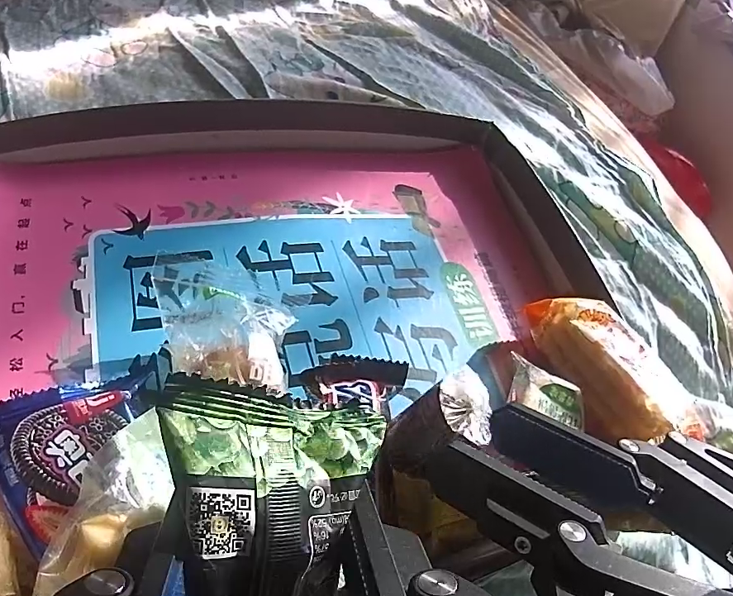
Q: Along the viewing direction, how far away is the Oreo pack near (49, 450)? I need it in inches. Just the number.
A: 4.8
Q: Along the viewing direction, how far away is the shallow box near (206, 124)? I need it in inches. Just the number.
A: 9.3
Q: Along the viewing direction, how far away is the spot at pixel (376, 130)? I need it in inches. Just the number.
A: 11.0
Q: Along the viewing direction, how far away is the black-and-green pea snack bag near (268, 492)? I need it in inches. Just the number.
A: 3.4
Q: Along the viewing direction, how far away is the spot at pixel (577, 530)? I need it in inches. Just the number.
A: 4.1
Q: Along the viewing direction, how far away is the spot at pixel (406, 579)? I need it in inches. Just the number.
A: 3.1
